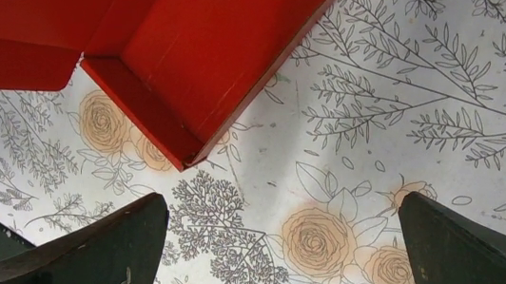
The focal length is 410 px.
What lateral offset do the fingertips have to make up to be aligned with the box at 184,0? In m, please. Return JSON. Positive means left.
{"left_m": 0.052}
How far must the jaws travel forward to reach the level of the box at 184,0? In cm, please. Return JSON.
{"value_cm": 11.5}
